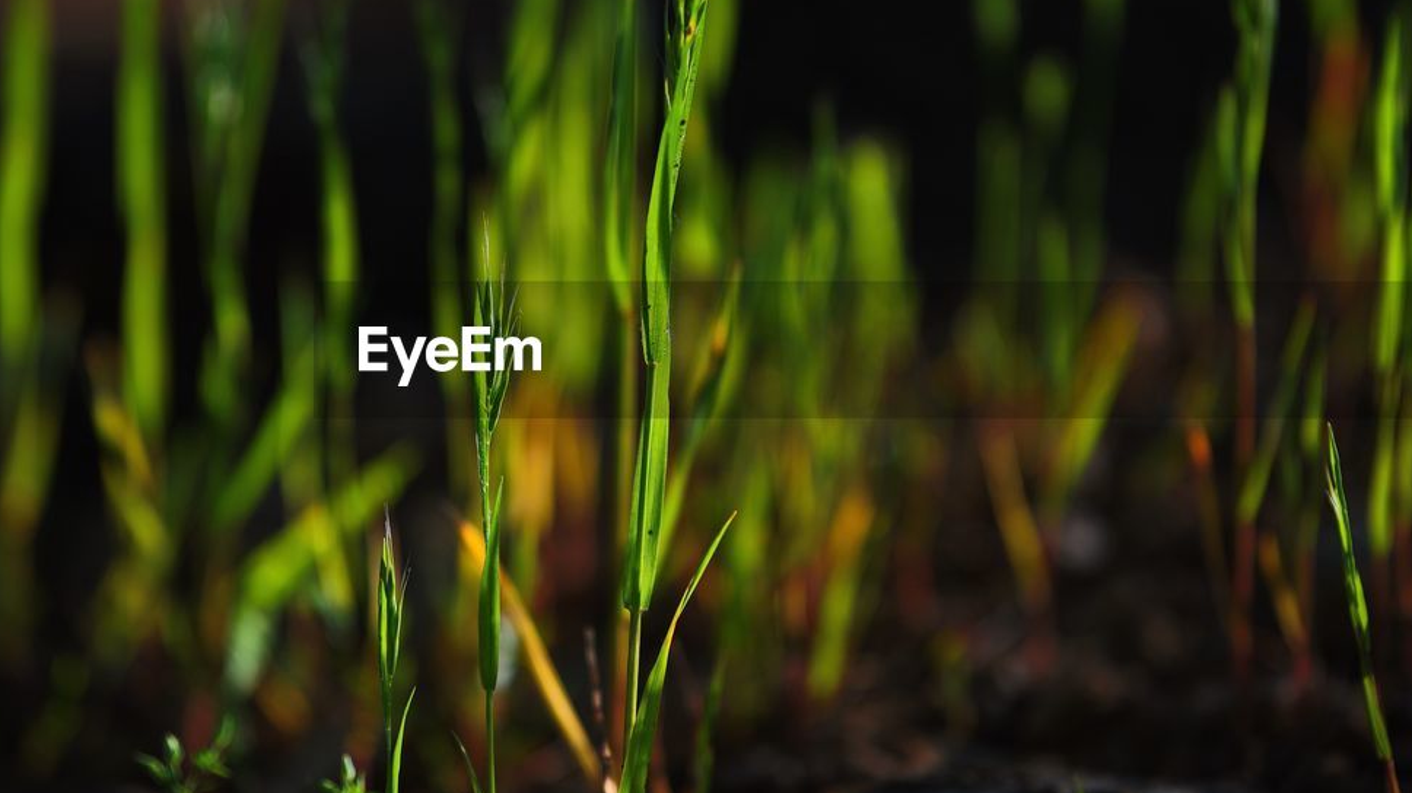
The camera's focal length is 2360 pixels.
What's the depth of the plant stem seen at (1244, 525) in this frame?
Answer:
31 cm.
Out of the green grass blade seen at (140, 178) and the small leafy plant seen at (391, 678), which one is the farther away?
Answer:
The green grass blade.
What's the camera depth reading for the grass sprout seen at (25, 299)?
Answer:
37 cm.
